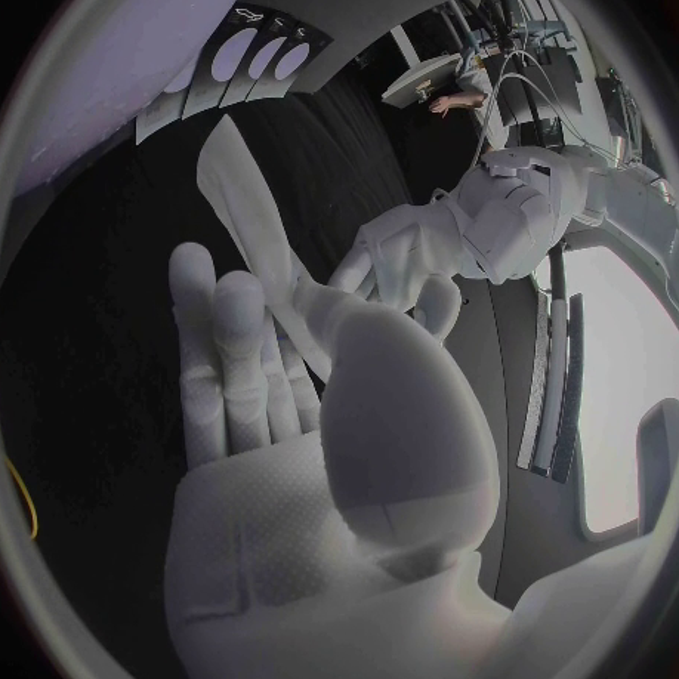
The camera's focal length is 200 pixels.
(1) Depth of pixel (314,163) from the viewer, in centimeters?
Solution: approx. 82.7 centimeters
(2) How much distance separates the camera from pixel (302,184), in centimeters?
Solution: approx. 76.3 centimeters
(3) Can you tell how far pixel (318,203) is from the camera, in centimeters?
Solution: approx. 84.4 centimeters
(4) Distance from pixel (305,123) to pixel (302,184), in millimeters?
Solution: approx. 338 millimeters
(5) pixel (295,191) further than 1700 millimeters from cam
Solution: no
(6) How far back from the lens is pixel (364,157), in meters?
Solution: approx. 1.285 meters
